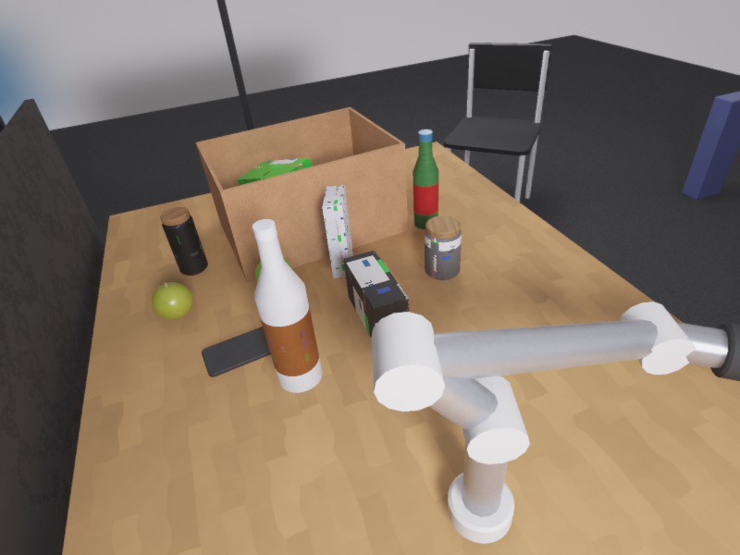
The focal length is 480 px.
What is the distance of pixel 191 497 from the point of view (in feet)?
2.192

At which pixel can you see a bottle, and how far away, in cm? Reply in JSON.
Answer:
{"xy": [425, 182], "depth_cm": 109.4}

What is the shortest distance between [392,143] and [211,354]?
0.591 meters

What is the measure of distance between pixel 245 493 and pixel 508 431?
39.6 centimetres

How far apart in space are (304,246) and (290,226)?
0.063m

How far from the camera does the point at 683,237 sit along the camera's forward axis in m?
2.463

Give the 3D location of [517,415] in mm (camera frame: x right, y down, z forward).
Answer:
(146, 137, 479)

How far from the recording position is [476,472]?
53.0 cm

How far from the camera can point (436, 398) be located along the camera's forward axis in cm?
42.8

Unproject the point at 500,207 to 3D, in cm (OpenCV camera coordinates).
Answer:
(33.2, -17.7, 122.5)

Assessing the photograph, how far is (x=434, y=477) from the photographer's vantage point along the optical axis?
0.663 metres

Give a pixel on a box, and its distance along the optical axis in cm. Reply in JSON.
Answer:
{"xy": [373, 289], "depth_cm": 84.5}

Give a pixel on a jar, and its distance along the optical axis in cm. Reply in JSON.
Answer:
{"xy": [184, 240], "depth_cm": 103.3}

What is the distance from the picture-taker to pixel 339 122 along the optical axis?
126.4 centimetres

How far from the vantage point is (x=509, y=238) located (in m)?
1.113

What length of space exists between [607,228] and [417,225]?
5.994 ft

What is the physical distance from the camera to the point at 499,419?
1.529 feet

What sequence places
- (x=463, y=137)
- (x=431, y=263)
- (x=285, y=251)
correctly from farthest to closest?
(x=463, y=137), (x=285, y=251), (x=431, y=263)

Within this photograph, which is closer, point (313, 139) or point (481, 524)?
point (481, 524)

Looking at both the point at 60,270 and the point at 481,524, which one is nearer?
the point at 481,524
